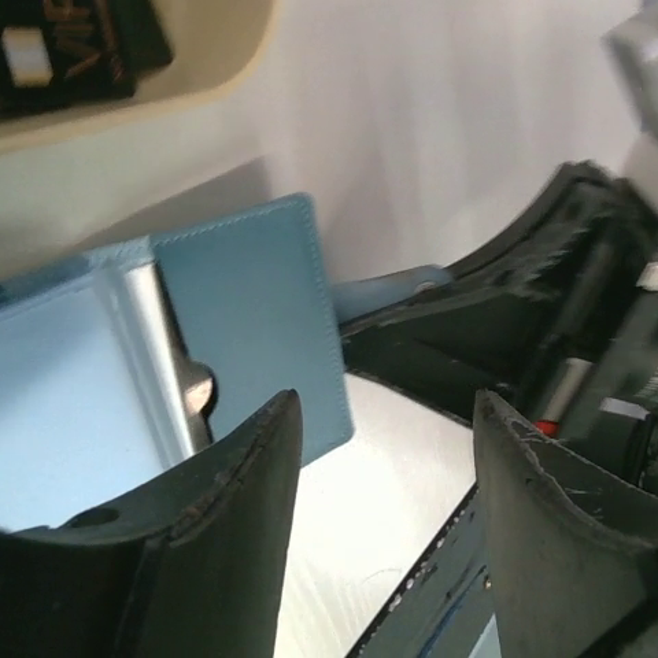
Operator: How far from the camera would you say the tan tray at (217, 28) is? No need to be exact. Spell it out.
Robot: Sixteen centimetres.
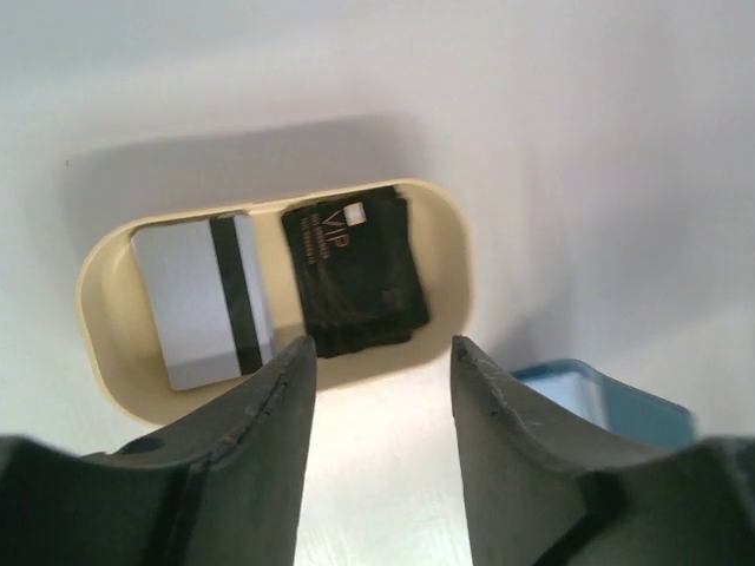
Operator: How far from the camera would you say the tan tray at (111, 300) is? No need to be exact. Spell it out.
Robot: Twenty-four centimetres.
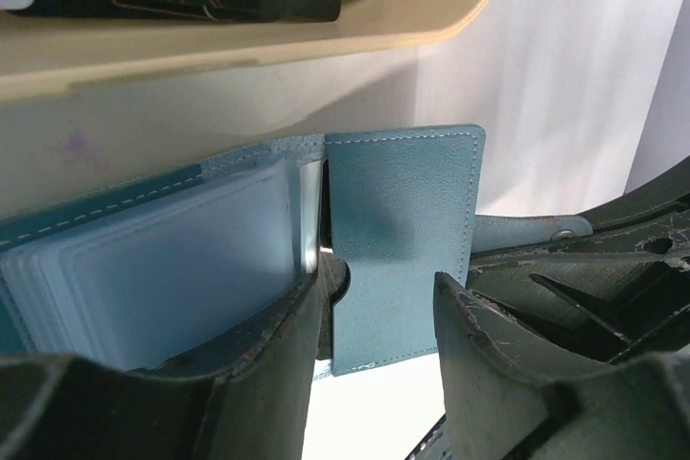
Operator: How far from the camera would you say the tan tray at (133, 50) is? No need to be exact. Spell it out.
Robot: Six centimetres.
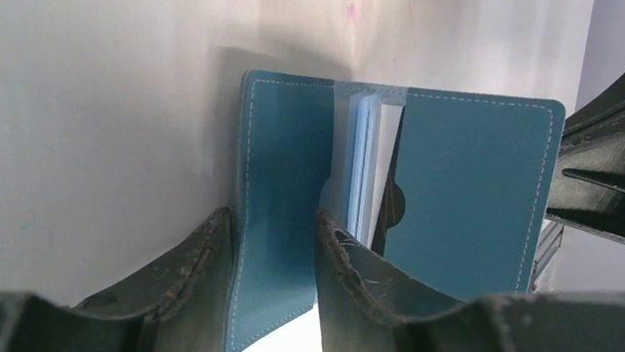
Operator: How far from the camera would you say the wallet is? No need to be exact. Spell it out.
Robot: Sixteen centimetres.
